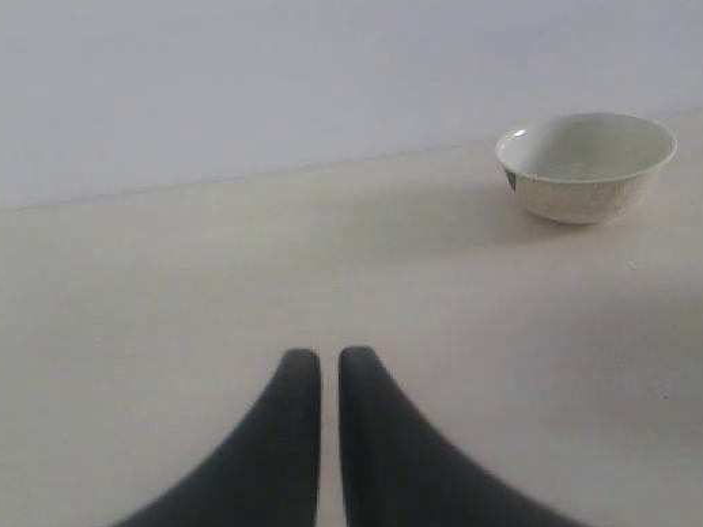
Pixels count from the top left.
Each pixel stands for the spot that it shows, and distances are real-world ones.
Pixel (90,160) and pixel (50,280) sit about 17 cm from each other.
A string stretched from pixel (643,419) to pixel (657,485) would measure 4 cm.
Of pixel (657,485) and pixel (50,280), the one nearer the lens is pixel (657,485).
